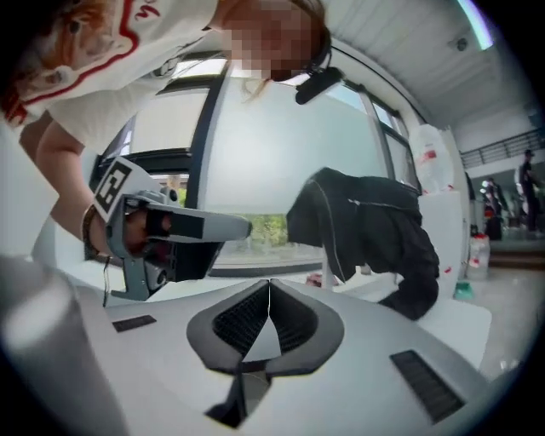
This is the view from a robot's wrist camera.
> Camera-to-point <300, 220> range, in mm? No need to be exact.
387 millimetres
> Need depth of point <291, 163> from the camera. Measure in mm. No need to be exact.
865 millimetres
> nearer the camera? point <353, 272> or point <247, 210>
Point <353, 272>
> Range to point <184, 188>, in mm? No need to be exact.
685 millimetres
> Estimate the distance between the camera and point <202, 288>. Measure in mm. No need to be exact.
498 millimetres
> Can you tell how far point <341, 115> is from the camera, in mm? No need to be exact.
1063 millimetres
